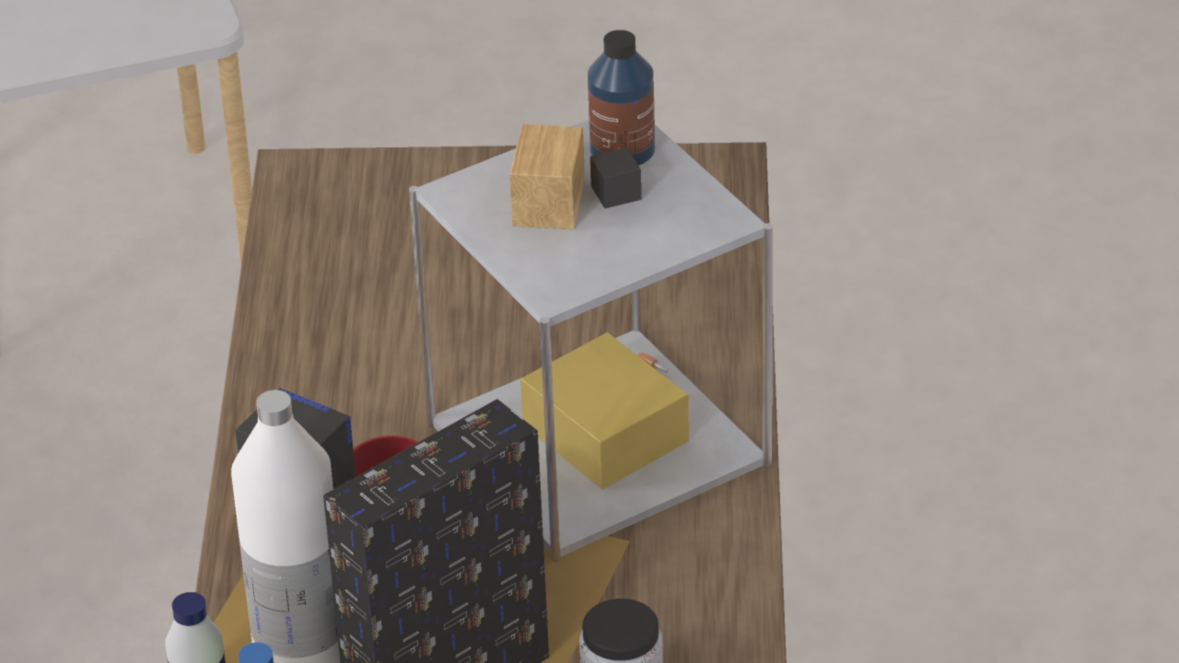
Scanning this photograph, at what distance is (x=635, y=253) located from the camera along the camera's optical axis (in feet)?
10.988

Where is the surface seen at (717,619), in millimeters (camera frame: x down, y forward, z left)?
(269, 3398, -119)

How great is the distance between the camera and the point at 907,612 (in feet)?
15.256

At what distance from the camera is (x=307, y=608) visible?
3280 mm

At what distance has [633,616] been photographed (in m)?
3.221

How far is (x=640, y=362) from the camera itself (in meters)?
3.575

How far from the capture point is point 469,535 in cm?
319.5

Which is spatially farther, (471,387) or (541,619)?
(471,387)

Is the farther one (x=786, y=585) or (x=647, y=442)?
(x=786, y=585)

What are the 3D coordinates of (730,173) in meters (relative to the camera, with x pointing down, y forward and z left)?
(-0.170, 3.927, -0.153)

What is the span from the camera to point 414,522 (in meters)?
3.135

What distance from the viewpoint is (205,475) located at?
489.1cm

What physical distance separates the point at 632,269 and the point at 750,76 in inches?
89.12

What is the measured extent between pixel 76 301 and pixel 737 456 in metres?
1.856

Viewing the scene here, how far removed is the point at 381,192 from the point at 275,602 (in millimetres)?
756

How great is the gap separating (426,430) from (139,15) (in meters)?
1.480

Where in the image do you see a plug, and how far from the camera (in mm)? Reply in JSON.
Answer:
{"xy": [652, 361], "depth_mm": 3658}
